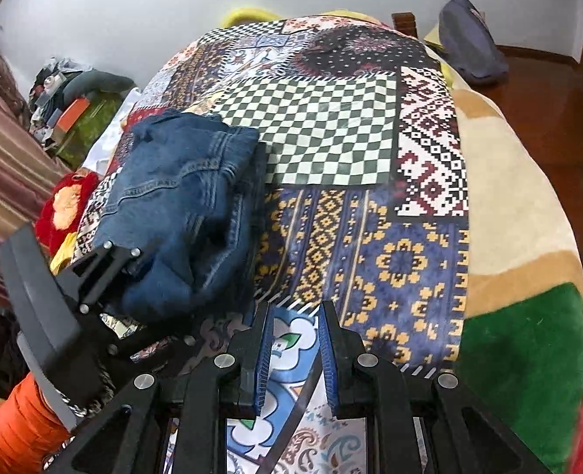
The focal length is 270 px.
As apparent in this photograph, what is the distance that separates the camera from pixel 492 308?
14.8 centimetres

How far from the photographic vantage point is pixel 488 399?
12.1 centimetres

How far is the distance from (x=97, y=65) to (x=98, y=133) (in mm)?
515

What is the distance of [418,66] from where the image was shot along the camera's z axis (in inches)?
11.88

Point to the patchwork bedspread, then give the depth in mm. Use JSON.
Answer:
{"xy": [381, 259], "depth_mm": 215}

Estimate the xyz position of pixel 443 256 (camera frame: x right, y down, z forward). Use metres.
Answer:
(0.119, 0.015, 0.186)

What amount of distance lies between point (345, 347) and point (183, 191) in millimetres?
192

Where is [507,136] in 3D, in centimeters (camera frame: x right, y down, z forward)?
(22.9, -10.7, 20.0)

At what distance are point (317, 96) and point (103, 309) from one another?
0.349 m

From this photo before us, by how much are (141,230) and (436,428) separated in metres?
0.235

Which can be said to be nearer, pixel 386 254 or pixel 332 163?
pixel 386 254

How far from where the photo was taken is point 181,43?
1142 mm

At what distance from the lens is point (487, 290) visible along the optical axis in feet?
0.511

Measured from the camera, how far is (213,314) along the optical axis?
0.748 feet

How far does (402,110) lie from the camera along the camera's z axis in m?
0.268

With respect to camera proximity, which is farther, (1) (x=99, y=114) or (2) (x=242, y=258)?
(1) (x=99, y=114)

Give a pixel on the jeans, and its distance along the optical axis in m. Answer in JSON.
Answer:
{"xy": [189, 198], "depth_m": 0.217}

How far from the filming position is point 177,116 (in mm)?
279
